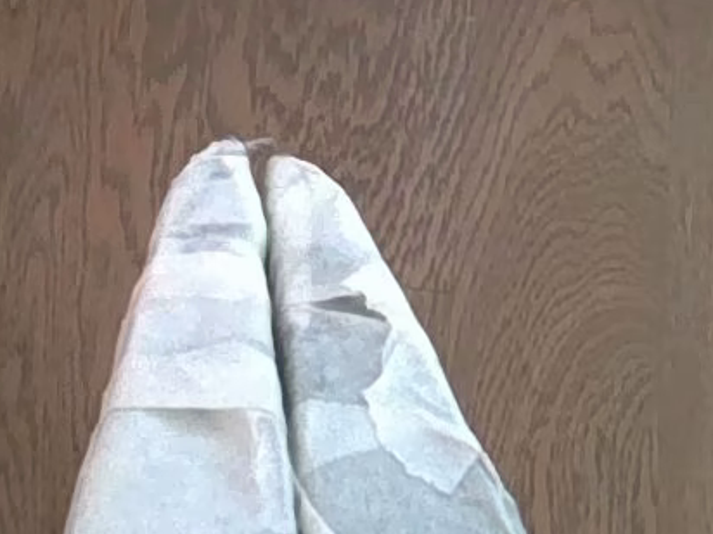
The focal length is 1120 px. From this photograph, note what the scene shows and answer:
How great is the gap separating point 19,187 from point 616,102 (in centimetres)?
35.8

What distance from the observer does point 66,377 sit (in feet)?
1.990

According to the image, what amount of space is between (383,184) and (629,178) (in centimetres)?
14.7

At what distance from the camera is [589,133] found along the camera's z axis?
69.5 centimetres

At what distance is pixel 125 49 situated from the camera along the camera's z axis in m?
0.643

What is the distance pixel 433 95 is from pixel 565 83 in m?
0.080

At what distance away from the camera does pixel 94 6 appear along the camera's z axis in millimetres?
643

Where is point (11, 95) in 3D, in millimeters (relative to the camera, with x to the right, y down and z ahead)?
(-201, -100, 624)

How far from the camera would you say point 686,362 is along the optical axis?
0.685m

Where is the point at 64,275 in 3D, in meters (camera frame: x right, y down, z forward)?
(-0.166, 0.005, 0.615)

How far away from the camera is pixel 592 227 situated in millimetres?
686

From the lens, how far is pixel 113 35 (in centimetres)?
64.3

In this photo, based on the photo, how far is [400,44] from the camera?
2.231 ft

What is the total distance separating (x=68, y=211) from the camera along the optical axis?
2.037 ft

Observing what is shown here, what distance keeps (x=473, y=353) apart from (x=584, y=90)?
17.4cm

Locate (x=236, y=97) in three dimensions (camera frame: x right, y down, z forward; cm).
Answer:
(-7.2, -10.0, 65.3)

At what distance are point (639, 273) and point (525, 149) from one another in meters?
0.097
